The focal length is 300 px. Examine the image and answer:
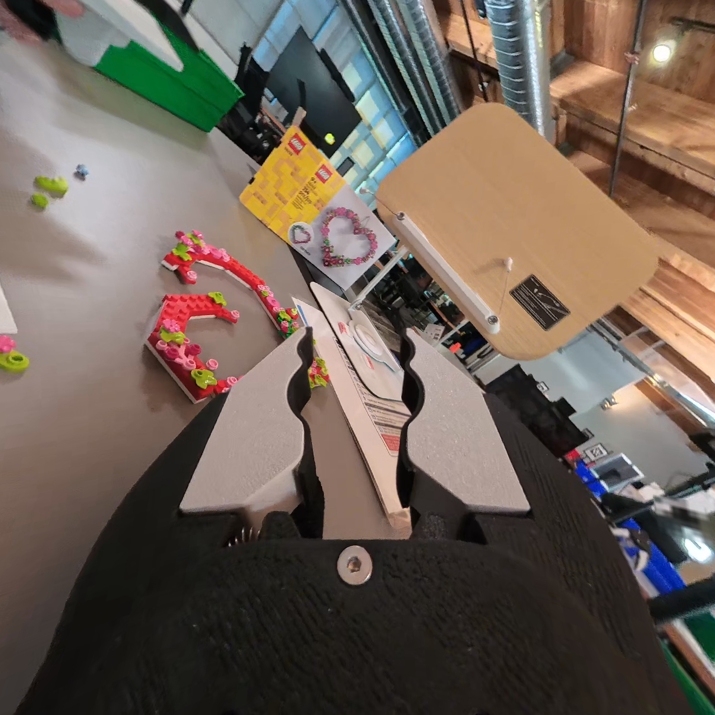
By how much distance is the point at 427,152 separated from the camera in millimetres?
441

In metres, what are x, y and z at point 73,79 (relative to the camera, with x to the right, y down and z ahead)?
(-0.314, -0.306, 0.331)

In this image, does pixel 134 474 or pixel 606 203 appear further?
pixel 606 203

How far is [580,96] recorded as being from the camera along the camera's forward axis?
3.08m

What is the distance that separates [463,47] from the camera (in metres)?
3.98

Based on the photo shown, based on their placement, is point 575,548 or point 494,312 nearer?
point 575,548

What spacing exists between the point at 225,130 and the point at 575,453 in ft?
16.56

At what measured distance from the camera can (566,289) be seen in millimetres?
390

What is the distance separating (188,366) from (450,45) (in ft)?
20.22

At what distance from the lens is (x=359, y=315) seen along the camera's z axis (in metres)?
0.55

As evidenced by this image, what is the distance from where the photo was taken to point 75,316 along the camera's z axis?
16.0 cm

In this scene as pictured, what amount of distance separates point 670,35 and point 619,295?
3821 millimetres

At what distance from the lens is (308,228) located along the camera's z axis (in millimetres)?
521

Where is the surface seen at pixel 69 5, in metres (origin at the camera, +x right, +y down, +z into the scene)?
(-0.192, -0.235, 0.200)

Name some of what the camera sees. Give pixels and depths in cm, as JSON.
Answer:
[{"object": "pink flower", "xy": [6, 343], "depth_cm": 12.2}]

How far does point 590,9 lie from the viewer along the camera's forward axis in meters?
2.73

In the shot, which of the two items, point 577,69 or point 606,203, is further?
point 577,69

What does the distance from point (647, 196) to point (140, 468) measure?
5.32m
